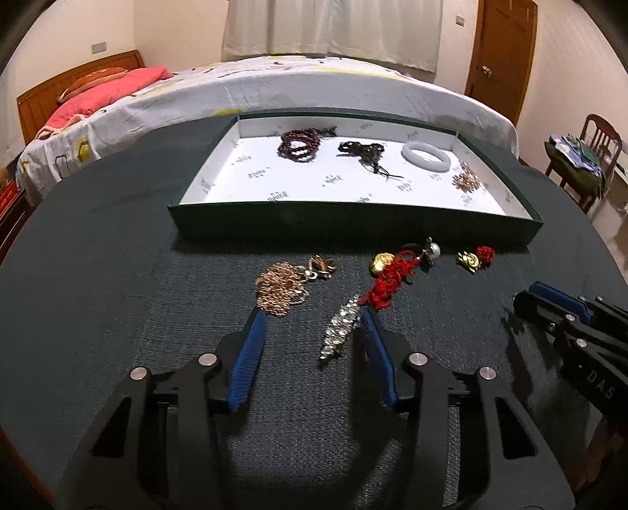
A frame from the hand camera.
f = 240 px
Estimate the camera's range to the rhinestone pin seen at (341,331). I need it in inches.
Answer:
About 4.8 in
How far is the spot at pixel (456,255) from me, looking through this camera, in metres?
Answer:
About 0.168 m
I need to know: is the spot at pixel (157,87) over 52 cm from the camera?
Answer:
Yes
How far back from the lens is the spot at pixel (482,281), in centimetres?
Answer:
About 15.1 cm
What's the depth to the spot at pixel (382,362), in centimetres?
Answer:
About 7.9 cm
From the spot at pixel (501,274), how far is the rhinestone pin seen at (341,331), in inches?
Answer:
About 5.8 in
